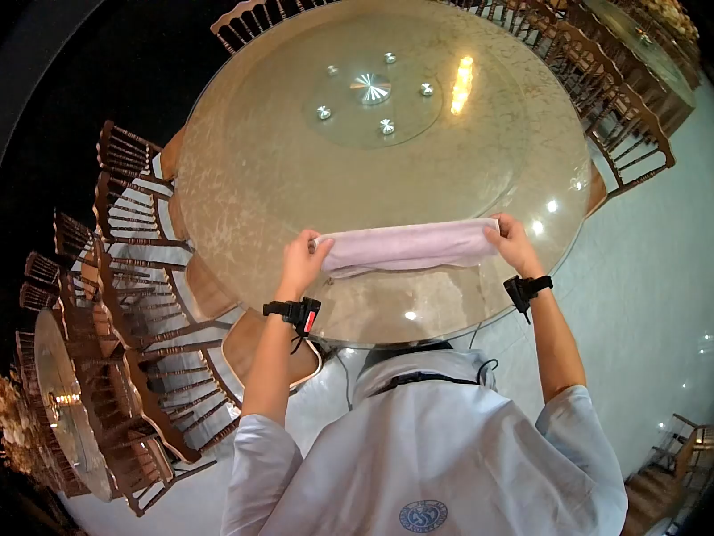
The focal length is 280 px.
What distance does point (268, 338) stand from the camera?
1.318 ft

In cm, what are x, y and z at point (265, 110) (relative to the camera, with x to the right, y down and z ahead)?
(-32.6, -55.3, 81.9)

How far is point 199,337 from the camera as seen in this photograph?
1468 mm

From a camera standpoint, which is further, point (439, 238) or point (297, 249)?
point (439, 238)

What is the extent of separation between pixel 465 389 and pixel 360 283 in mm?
382

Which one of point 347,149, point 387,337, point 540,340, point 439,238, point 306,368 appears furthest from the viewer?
point 306,368

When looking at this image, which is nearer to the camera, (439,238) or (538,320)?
(538,320)

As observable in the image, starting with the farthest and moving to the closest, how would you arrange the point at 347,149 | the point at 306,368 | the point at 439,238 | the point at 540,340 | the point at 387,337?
the point at 306,368 > the point at 347,149 > the point at 387,337 > the point at 439,238 > the point at 540,340

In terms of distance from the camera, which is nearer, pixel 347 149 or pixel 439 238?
pixel 439 238

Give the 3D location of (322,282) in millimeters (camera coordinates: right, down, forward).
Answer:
(-91, 38, 716)

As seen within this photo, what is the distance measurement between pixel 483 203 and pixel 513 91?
0.504 metres

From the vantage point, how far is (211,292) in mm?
1122

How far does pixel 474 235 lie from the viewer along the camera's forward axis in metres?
0.495

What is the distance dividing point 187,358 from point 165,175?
1.135m

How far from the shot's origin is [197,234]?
30.99 inches

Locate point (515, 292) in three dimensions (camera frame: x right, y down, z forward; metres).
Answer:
(0.305, 0.051, 0.468)

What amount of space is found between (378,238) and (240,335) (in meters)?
0.792

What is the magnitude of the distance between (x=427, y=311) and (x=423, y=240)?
0.227 m

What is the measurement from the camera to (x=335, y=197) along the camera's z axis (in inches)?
29.77

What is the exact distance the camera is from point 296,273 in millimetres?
453

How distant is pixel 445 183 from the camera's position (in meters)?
0.733

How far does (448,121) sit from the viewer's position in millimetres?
772

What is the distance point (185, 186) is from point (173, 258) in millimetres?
994
